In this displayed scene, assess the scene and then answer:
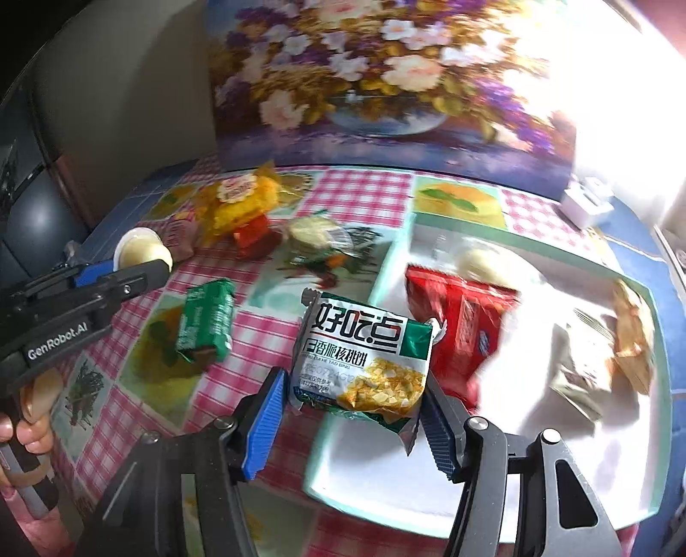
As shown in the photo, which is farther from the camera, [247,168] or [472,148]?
[247,168]

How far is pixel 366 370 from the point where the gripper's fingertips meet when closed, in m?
0.02

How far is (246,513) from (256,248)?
0.774 ft

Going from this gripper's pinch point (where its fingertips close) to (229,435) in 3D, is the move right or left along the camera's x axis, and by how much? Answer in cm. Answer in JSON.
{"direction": "left", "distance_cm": 3.9}

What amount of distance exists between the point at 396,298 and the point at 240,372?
0.450 feet

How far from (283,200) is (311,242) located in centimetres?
13.9

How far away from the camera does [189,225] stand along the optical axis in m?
0.28

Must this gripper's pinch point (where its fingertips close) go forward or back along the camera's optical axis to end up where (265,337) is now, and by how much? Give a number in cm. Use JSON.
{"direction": "forward", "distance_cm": 7.7}

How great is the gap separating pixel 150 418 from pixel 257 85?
1.558ft

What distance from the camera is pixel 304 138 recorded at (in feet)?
1.15

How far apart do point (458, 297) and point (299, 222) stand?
6.33 inches

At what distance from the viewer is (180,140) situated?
50.5cm

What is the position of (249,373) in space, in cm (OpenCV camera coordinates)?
(-7.5, 5.5, 18.9)

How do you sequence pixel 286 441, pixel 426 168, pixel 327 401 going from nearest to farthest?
pixel 327 401 → pixel 286 441 → pixel 426 168

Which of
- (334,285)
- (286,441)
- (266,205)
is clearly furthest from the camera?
(266,205)

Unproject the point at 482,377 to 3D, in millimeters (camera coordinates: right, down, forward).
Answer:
(94, 53, 162)

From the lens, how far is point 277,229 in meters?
0.25

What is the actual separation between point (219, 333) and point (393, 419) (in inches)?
5.88

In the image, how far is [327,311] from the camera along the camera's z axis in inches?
4.97

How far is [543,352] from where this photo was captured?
0.533 ft

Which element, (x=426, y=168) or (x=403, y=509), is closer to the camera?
(x=403, y=509)

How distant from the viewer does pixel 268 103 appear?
1.051ft

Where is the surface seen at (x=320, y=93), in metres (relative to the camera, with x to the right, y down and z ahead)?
(-0.040, -0.304, 0.295)

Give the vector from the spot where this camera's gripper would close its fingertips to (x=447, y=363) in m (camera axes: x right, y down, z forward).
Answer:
(0.054, -0.002, 0.006)

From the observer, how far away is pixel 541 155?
0.25 metres

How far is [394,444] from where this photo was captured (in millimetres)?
147

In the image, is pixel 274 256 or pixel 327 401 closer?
pixel 327 401
